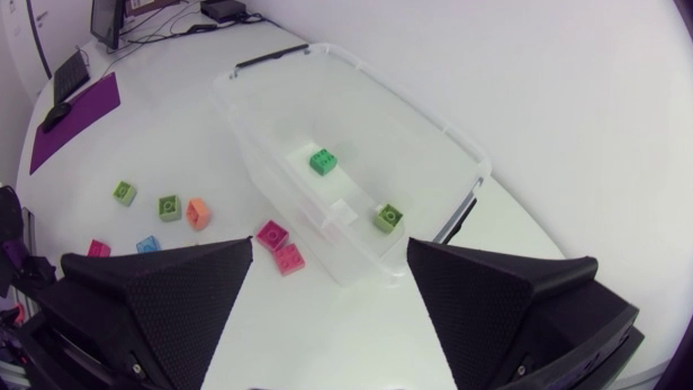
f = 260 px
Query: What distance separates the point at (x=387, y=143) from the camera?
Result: 324 millimetres.
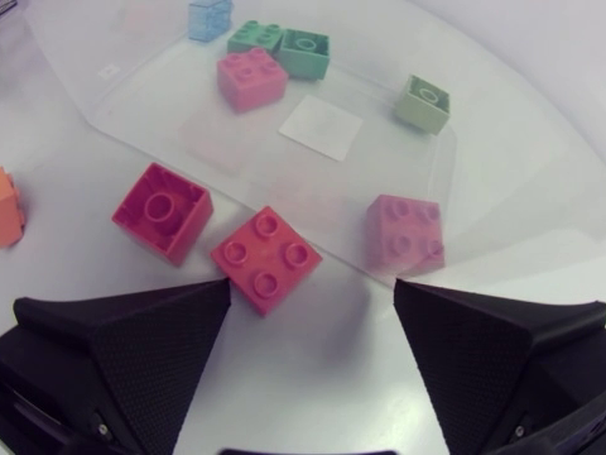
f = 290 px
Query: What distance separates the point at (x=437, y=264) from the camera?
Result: 141 millimetres.
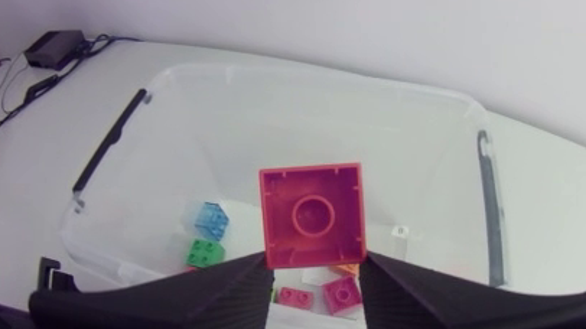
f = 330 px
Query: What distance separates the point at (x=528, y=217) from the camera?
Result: 343 millimetres.
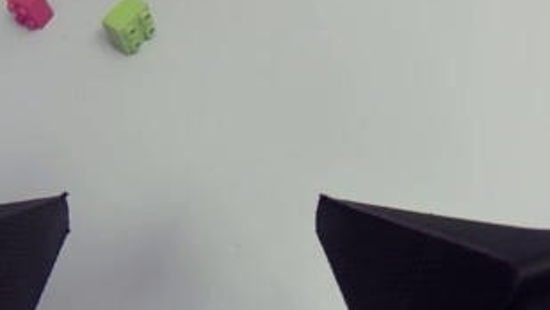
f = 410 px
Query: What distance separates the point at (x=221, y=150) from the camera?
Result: 261 millimetres.
